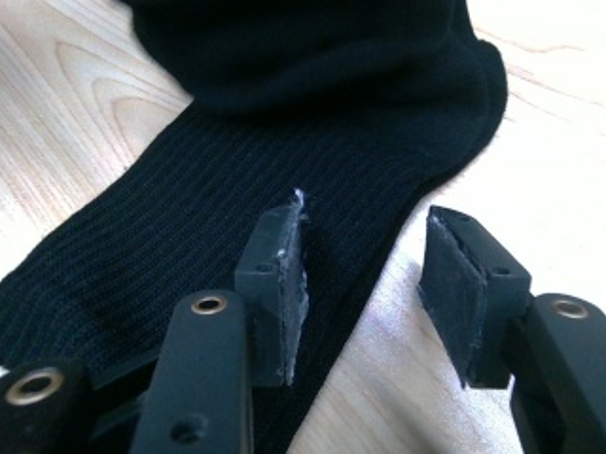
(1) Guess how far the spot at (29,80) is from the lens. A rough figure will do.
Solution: Approximately 6 in.
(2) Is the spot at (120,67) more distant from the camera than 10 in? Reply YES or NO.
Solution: NO.
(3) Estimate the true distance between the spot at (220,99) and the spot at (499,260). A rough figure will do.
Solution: Approximately 4 in.
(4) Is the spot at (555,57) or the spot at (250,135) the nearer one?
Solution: The spot at (250,135).
